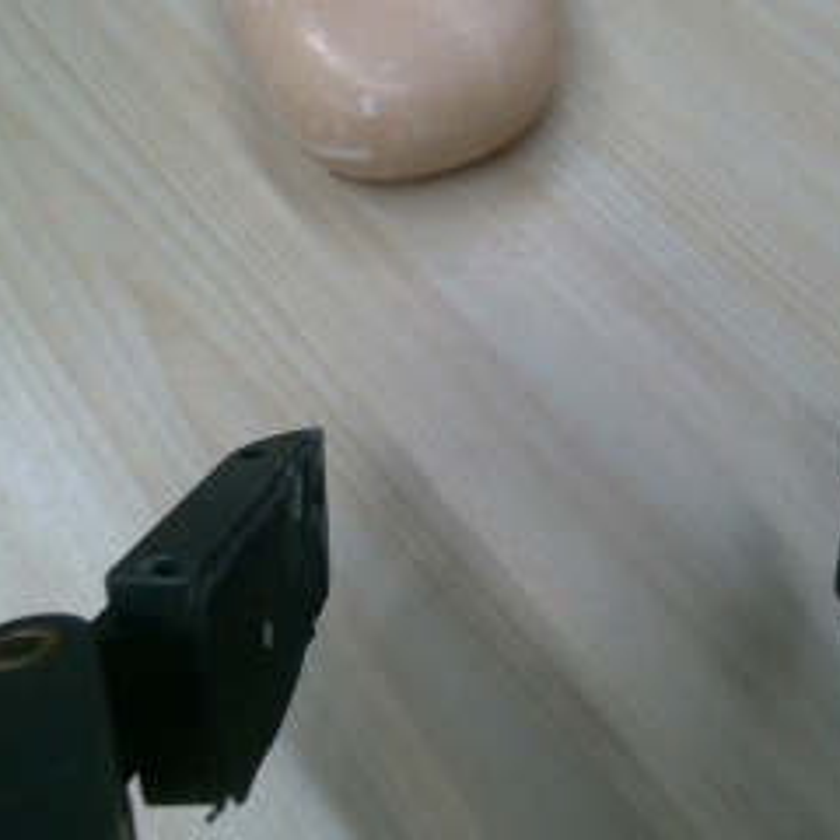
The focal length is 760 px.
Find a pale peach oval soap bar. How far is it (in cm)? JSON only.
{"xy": [404, 82], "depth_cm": 11.8}
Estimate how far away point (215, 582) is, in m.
0.064
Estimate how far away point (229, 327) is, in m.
0.133
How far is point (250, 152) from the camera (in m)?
0.144
